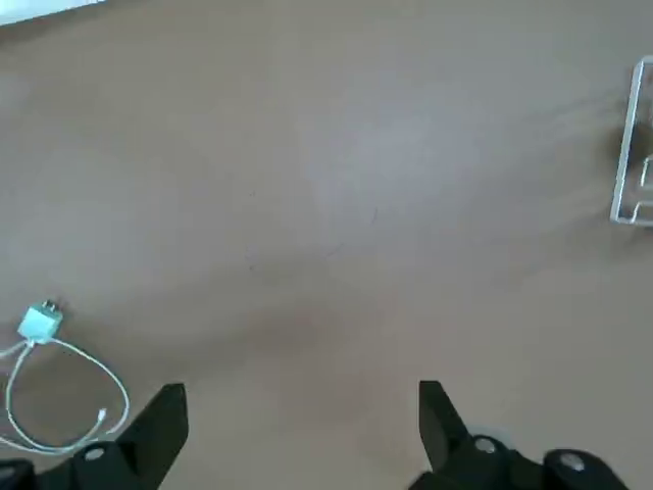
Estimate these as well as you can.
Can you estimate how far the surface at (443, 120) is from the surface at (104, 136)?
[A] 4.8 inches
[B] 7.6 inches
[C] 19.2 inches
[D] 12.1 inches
[C]
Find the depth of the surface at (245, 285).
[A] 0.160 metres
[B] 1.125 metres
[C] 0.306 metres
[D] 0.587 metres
[D]
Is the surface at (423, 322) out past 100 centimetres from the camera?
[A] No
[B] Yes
[A]
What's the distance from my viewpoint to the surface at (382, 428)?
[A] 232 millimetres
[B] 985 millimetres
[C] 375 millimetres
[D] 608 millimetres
[D]
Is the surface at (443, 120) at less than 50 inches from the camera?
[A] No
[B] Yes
[B]
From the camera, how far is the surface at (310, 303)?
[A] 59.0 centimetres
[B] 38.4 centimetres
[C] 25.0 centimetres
[A]
